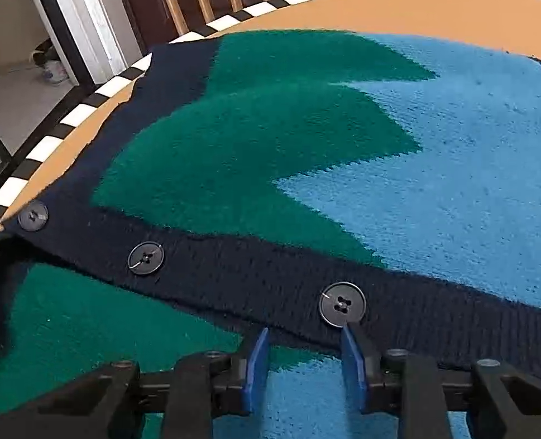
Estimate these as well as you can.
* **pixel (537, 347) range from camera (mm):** 138
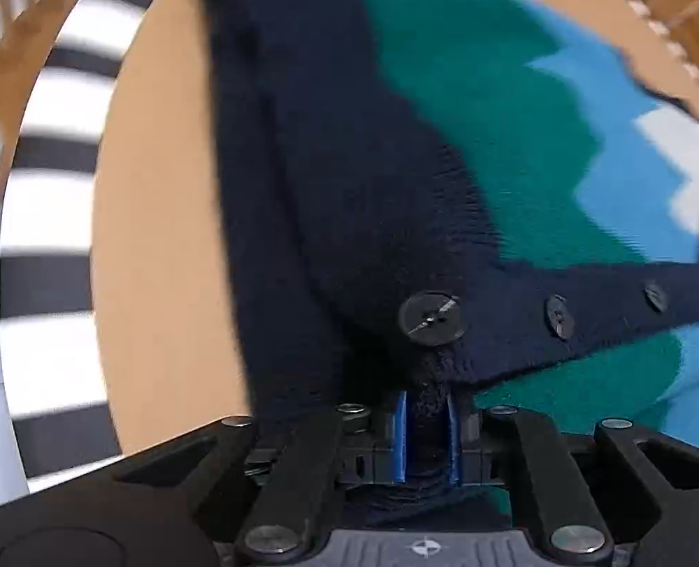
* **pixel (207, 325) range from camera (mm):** 157
